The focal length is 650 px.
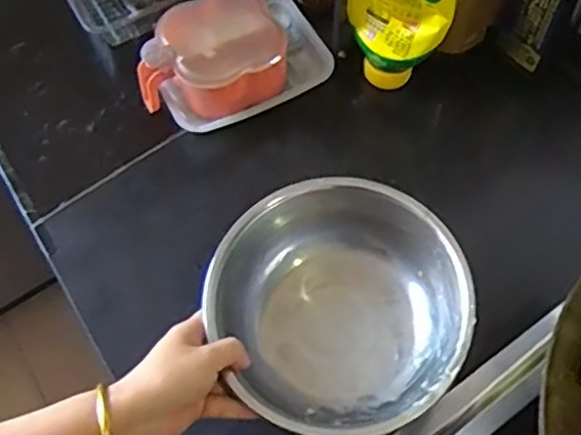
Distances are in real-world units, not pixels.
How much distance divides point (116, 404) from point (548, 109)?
55.8 cm

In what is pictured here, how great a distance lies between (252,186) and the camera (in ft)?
2.167

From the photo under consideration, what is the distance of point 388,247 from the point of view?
0.565 m

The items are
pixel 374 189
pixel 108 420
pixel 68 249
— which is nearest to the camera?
pixel 108 420

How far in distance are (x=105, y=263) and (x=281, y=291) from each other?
0.177 m

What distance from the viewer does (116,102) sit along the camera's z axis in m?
0.713

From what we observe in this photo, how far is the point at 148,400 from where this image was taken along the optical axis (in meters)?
0.442

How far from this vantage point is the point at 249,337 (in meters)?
0.543

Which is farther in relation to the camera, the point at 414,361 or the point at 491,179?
the point at 491,179

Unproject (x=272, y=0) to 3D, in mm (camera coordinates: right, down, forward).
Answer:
(-21, -255, 741)

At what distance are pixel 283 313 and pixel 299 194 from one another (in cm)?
10.9

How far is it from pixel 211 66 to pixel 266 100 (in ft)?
0.229

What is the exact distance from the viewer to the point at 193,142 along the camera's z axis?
2.250 ft

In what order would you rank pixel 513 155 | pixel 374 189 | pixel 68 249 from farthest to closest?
pixel 513 155 > pixel 68 249 > pixel 374 189

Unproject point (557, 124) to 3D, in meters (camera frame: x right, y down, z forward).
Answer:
(0.307, -0.107, 0.725)

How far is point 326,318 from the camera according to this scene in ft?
1.902

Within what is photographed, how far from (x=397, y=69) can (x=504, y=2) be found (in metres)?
0.132

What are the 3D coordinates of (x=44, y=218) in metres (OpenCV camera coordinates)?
(-0.244, 0.000, 0.653)

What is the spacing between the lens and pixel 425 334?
551mm

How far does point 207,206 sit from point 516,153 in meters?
0.373

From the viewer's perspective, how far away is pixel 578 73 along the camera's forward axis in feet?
2.267

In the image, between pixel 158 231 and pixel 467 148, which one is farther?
pixel 467 148

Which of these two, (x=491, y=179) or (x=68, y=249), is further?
(x=491, y=179)
